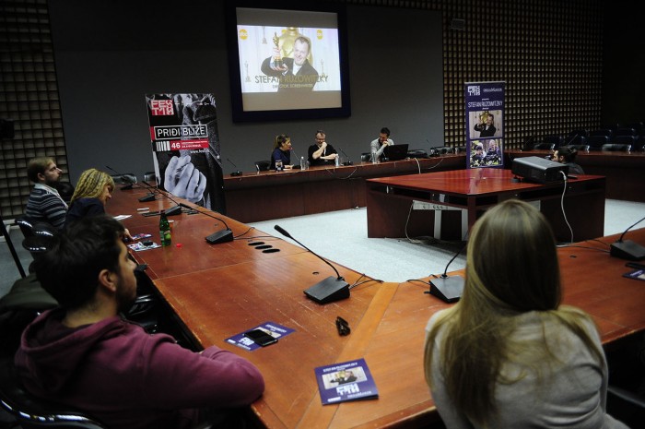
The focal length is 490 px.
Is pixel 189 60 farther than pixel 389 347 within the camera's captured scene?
Yes

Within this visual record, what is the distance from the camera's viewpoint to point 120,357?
1023mm

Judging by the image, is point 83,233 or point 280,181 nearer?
point 83,233

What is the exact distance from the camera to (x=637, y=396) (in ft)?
4.07

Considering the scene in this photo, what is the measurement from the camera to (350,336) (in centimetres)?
149

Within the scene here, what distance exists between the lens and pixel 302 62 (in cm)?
826

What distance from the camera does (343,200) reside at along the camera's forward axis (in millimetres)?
7059

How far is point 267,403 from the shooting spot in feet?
3.78

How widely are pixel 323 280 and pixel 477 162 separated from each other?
17.2 feet

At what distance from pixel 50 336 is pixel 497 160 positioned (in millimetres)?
6551

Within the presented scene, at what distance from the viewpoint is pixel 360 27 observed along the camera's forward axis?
28.8 feet

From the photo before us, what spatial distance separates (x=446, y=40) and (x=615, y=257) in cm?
838

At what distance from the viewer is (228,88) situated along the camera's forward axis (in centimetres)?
786

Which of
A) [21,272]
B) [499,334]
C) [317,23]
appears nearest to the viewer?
[499,334]

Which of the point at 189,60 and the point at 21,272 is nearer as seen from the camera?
the point at 21,272

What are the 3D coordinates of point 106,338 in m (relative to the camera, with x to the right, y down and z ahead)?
(-0.46, 0.26, 1.04)

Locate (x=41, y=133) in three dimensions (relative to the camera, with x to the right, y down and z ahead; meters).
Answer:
(-3.91, -1.13, 6.81)

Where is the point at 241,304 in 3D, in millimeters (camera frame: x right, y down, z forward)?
(-300, 335, 1820)

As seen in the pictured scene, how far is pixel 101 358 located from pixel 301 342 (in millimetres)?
605

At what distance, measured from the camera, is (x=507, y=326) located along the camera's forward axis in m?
0.87

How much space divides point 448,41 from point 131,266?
9656 millimetres

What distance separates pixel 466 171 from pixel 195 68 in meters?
4.49

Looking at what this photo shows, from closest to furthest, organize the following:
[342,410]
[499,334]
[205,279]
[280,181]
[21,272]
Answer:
[499,334]
[342,410]
[205,279]
[21,272]
[280,181]
